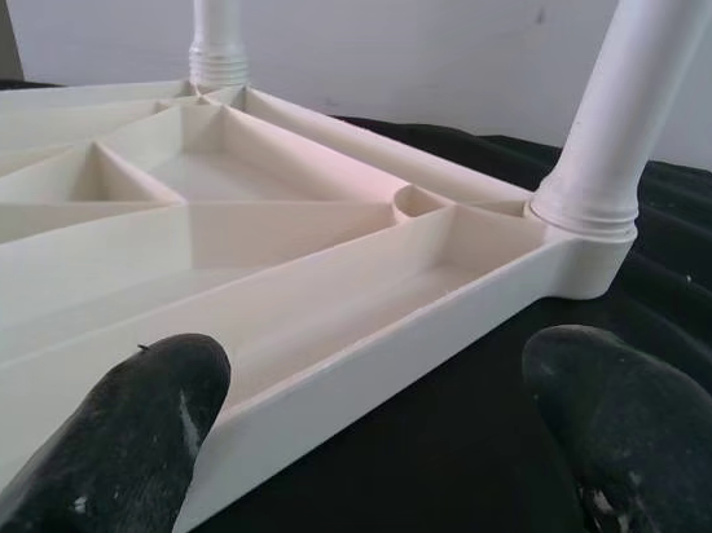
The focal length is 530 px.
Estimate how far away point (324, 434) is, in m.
0.16
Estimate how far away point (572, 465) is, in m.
0.08
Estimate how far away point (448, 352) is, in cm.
20.2
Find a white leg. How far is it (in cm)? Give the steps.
Position in the image: (218, 51)
Edge pixels: (193, 43), (242, 43)
Apparent size = 242 - 193 = 49 px
True size ~ 3.5 cm
Depth = focal length * true size / apparent size = 530 * 3.5 / 49 = 37.9 cm
